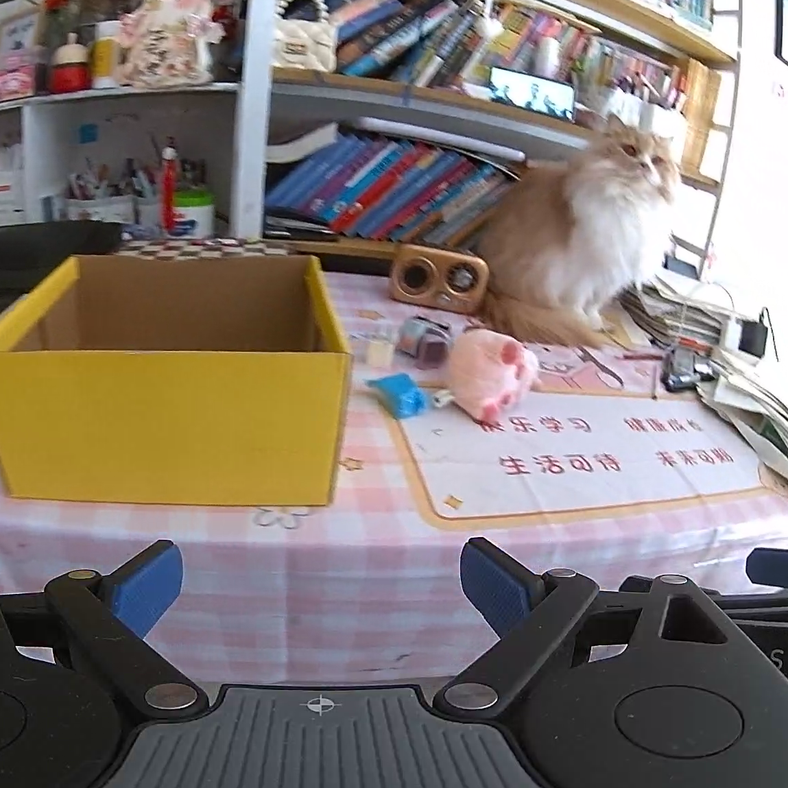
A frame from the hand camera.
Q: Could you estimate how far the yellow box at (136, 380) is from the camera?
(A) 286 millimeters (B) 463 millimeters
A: (A) 286 millimeters
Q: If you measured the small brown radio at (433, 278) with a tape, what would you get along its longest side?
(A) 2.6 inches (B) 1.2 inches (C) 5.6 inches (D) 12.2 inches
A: (C) 5.6 inches
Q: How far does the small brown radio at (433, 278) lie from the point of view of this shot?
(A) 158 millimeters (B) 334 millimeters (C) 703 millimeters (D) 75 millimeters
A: (C) 703 millimeters
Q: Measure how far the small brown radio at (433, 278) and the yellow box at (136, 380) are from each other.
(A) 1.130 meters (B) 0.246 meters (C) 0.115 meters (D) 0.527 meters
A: (D) 0.527 meters
